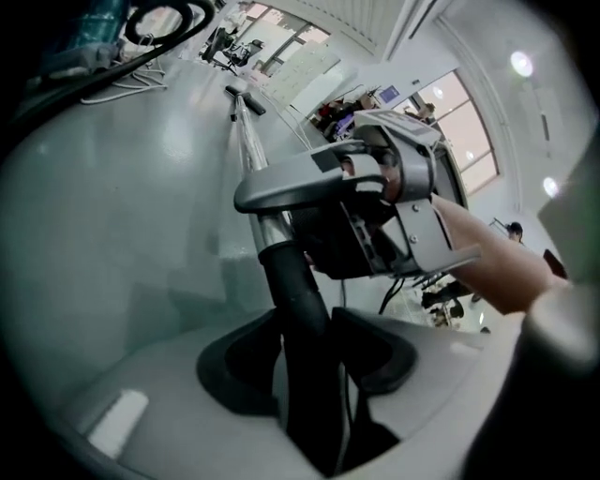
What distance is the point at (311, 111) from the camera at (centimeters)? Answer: Approximately 243.9 cm.
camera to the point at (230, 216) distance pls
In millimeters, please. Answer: 201 mm or so.
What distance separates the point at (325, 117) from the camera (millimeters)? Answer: Maybe 2611 mm.
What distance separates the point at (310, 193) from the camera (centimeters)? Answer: Looks like 10.4 cm.
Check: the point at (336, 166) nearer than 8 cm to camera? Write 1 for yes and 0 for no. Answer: 0
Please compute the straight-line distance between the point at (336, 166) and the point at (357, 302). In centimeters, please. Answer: It's about 33.6 cm.
